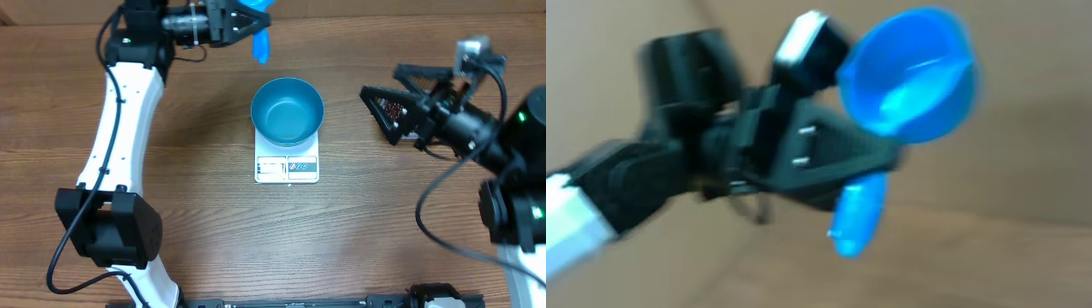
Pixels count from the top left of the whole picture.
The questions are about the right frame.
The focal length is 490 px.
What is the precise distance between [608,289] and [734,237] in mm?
279

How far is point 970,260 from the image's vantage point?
2.382 ft

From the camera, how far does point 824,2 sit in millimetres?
765

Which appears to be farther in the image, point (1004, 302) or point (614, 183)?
point (1004, 302)

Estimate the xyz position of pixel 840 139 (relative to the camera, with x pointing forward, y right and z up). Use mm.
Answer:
(310, 14, 9)

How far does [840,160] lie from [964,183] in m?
0.54

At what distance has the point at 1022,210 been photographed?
73.5 centimetres

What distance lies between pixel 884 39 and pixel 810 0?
46.9 cm

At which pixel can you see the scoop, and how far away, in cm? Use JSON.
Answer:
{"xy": [907, 70], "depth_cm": 34.8}

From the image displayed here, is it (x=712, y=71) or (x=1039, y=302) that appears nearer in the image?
(x=712, y=71)

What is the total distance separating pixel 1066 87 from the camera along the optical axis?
1.859 feet

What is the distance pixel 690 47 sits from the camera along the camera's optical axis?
376 mm

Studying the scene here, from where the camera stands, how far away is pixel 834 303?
0.81 m

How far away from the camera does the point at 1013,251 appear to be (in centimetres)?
69.7

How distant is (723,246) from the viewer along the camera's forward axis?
108.3 cm

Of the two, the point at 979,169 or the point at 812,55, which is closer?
the point at 812,55

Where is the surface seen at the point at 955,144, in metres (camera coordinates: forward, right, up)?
(0.750, 0.209, 0.014)

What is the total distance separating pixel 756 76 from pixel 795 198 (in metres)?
0.75
